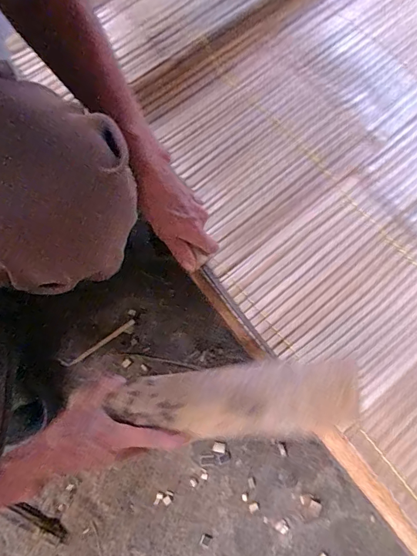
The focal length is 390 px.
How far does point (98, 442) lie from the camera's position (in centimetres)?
42.5

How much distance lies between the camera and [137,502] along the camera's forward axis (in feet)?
1.722

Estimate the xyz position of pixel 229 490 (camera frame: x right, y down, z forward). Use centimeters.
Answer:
(2.8, 28.7, 53.1)

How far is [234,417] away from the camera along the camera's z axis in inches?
16.41

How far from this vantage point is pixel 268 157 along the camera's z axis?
2.031ft

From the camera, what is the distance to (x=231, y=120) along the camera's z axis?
640 mm

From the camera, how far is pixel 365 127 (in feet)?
2.050

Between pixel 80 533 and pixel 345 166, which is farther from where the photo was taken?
pixel 345 166

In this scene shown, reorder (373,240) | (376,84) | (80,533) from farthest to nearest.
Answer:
(376,84) > (373,240) > (80,533)

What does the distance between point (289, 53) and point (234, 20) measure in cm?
12.0

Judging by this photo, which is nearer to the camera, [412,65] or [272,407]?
[272,407]

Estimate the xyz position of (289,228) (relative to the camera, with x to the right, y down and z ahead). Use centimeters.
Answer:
(12.3, -7.4, 59.6)

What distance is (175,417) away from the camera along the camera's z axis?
43.6cm

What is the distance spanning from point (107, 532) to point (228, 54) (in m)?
0.745

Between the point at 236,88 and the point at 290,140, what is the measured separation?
13.0 cm

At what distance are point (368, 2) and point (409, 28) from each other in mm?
89

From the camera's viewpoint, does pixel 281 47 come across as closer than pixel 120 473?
No

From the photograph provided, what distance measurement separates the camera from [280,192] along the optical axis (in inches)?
23.90

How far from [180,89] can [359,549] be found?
0.724m

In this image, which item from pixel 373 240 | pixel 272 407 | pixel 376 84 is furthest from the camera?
pixel 376 84

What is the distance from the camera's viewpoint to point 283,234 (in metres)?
0.594

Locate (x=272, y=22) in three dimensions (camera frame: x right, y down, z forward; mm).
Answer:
(112, -443, 681)

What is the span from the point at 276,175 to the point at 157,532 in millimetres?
531
